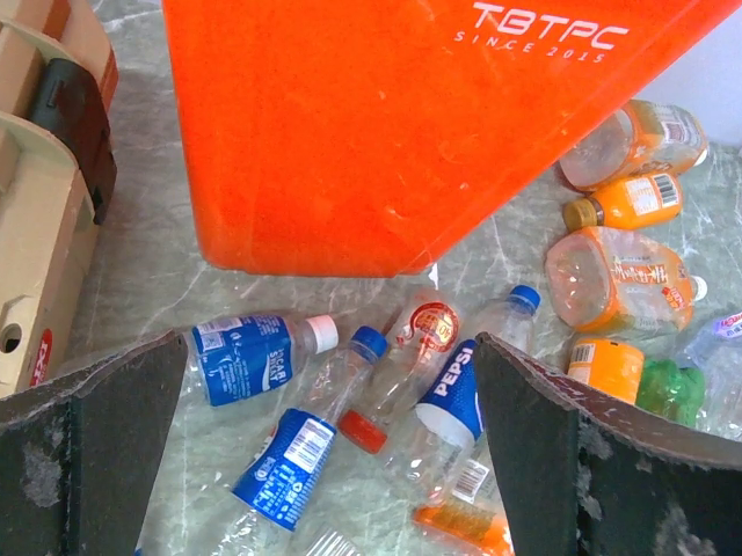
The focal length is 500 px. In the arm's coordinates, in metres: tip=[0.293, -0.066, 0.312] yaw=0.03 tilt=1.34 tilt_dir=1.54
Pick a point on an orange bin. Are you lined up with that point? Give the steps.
Orange bin: pixel (378, 115)
Spot straight below the gripper: (240, 452)
Offset right in the picture ≈ 0.035 m
Offset up in the picture ≈ 0.144 m
Picture right, in the arm's axes = (cos(yaw), sin(yaw)) = (cos(0.03), sin(0.03)) = (1.000, 0.030)
Picture up, in the arm's axes = (-sin(yaw), cos(yaw)) = (-0.030, 1.000)
Move = offset right × picture right + offset up × picture up = 0.035 × (1.000, 0.030) + 0.144 × (-0.030, 1.000) = (0.031, 0.145) m
Goal = tip + move = (0.293, -0.066) + (0.031, 0.145) = (0.324, 0.079) m
Length of the move = √(0.031² + 0.145²) = 0.148 m
Lined up (within 0.02 m)? 0.148 ≥ 0.02, so no
